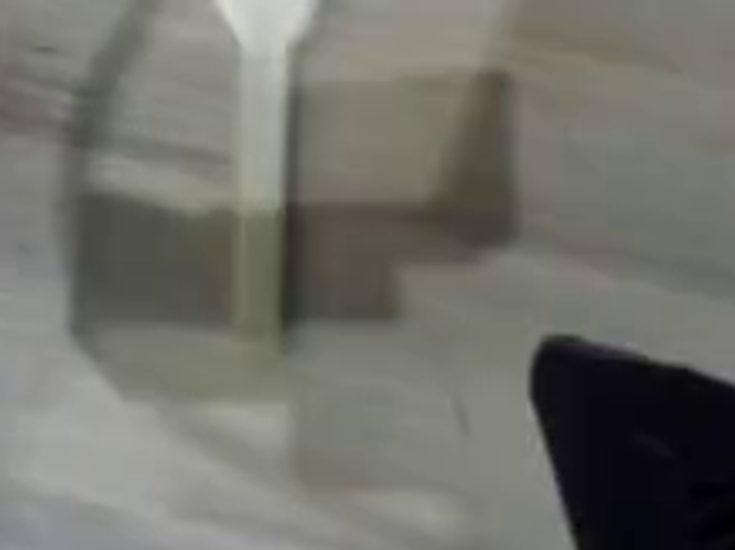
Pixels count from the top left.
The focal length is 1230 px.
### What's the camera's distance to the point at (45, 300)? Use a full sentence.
Looking through the camera, the point at (45, 300) is about 302 mm away.

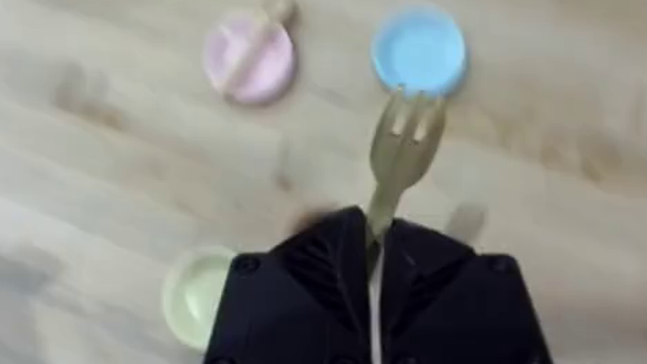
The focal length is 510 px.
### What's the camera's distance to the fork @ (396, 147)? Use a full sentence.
Looking through the camera, the fork @ (396, 147) is about 190 mm away.

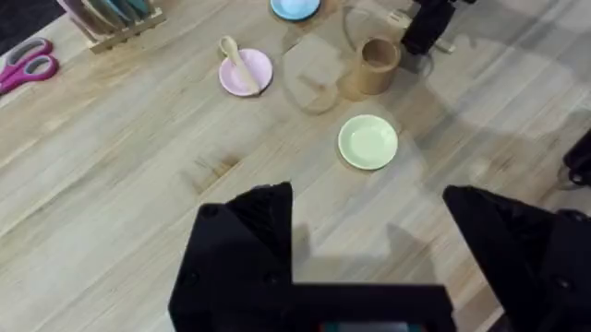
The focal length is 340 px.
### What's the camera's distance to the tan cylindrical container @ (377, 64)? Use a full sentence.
Looking through the camera, the tan cylindrical container @ (377, 64) is about 478 mm away.

